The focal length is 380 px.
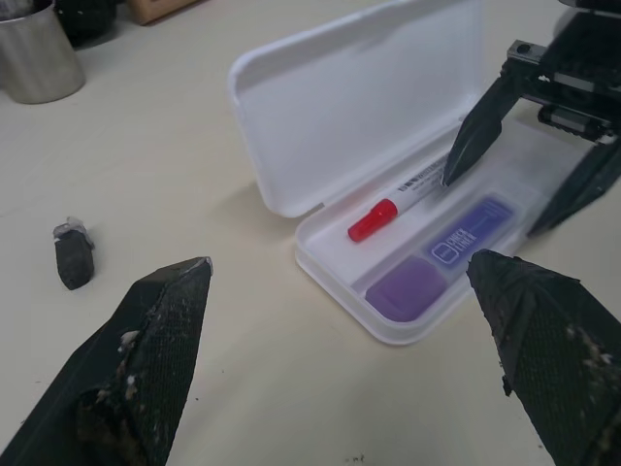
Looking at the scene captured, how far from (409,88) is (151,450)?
0.235m

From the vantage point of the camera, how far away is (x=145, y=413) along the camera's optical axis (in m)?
0.062

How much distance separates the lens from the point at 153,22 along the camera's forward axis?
0.509 metres

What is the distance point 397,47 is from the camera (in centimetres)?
22.3

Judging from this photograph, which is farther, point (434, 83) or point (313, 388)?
point (434, 83)

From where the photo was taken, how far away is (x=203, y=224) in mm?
241

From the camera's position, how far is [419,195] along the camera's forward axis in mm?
246

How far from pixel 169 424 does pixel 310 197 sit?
16.4 cm

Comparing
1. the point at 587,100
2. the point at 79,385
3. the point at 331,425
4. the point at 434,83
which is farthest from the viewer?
the point at 434,83

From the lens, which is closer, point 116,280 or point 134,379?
point 134,379

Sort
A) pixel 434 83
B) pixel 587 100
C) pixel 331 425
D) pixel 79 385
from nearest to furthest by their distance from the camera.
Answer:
pixel 79 385, pixel 331 425, pixel 587 100, pixel 434 83

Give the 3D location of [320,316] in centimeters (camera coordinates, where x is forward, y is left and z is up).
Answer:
(19.8, -0.5, -4.1)

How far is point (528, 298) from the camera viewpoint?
7.6cm

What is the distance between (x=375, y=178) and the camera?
24.1 centimetres

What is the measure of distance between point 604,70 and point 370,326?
0.551 ft

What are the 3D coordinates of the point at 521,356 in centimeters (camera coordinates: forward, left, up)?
(7.9, -4.3, -2.5)

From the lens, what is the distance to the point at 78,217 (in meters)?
0.250

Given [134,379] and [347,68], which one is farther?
[347,68]

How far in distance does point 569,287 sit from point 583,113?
0.177m

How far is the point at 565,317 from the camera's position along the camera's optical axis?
0.217 ft

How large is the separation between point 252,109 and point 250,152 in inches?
0.81

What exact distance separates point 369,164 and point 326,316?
0.101 metres

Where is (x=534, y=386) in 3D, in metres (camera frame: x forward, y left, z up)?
(0.075, -0.044, -0.029)
